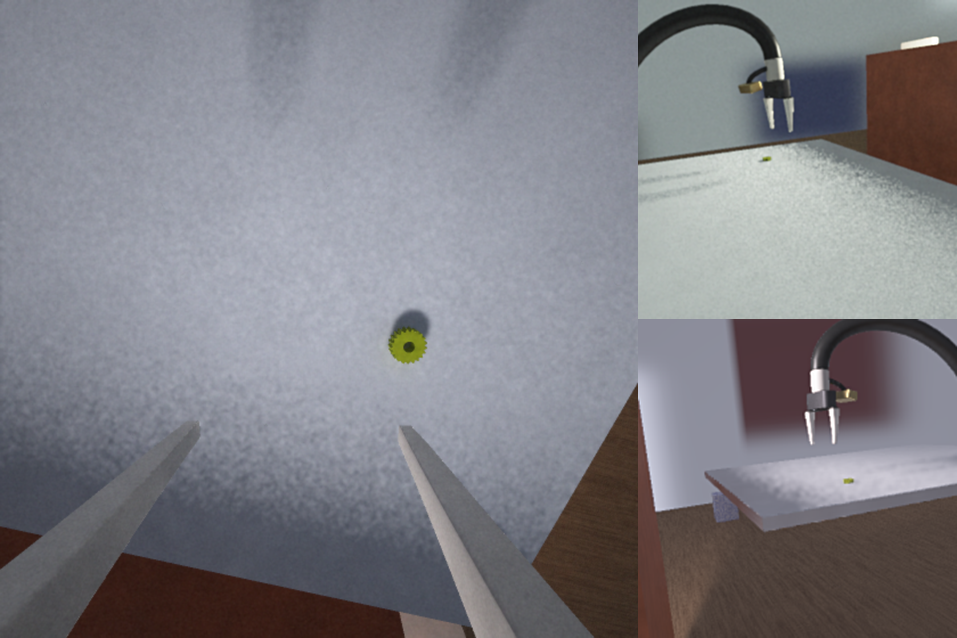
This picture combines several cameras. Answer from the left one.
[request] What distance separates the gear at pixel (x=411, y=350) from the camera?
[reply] 0.218m.
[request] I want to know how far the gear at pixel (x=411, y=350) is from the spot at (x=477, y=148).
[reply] About 0.153m, straight-line.
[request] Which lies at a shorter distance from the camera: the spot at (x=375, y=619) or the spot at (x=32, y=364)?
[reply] The spot at (x=32, y=364).
